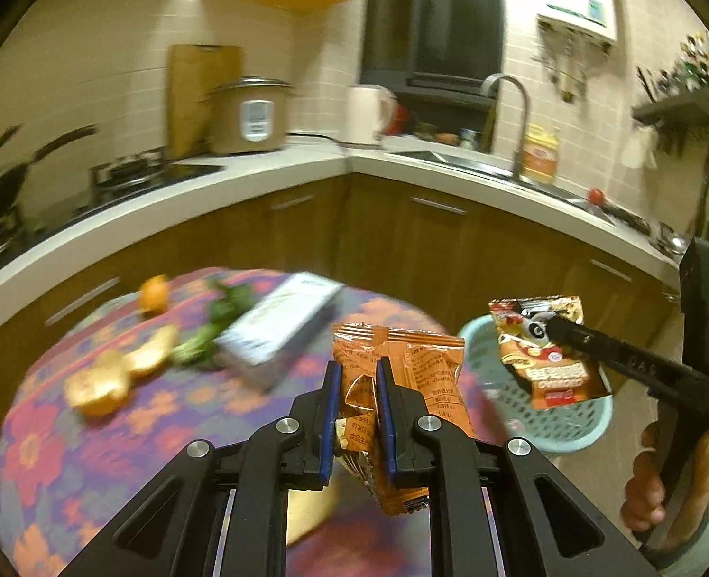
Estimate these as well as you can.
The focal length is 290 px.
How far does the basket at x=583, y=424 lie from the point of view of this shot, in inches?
12.1
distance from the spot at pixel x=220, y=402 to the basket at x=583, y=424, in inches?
19.2
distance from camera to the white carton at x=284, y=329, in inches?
10.0
